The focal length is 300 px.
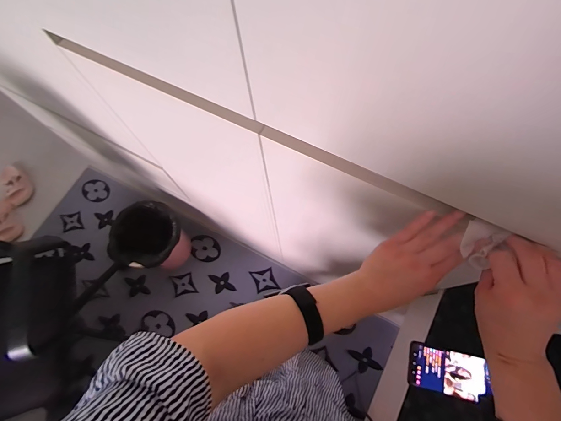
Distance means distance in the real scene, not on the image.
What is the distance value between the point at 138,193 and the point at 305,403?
162.1cm

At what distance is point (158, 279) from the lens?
1.579m

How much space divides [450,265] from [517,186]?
4.66 inches

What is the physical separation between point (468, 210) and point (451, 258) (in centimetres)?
6.6

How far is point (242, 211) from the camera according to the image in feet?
4.644

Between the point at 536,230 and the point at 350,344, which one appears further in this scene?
the point at 350,344

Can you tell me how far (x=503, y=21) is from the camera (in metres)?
0.361

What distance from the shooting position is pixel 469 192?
1.251 feet

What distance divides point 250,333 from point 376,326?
1.202 meters

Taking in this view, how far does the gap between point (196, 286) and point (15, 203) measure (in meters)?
1.333

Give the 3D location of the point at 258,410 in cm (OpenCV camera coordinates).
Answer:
(-3.2, 29.0, 43.5)

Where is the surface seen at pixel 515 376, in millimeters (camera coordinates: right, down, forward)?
(249, 176, 318)

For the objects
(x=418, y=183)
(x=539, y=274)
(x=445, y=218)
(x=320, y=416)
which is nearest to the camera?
(x=539, y=274)

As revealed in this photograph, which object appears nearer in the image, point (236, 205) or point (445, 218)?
point (445, 218)

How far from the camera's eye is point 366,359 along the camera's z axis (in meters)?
1.351

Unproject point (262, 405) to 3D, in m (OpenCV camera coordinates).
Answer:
(-0.027, 0.290, 0.447)

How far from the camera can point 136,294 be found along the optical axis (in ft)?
5.042

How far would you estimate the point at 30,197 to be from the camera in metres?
1.909

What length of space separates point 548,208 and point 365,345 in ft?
3.961

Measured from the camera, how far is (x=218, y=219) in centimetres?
141.4

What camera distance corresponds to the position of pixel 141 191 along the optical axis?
5.774ft

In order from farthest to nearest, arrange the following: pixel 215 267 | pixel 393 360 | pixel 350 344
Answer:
1. pixel 215 267
2. pixel 350 344
3. pixel 393 360
